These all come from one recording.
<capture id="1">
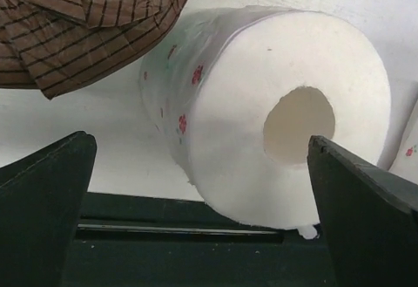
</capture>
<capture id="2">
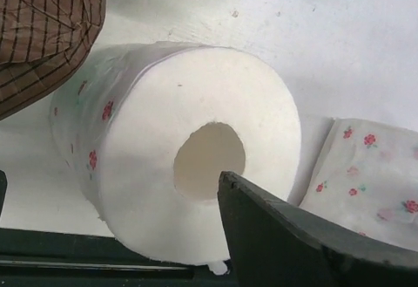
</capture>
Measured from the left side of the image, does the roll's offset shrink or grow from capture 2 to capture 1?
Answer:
grow
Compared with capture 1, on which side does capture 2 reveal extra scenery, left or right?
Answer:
right
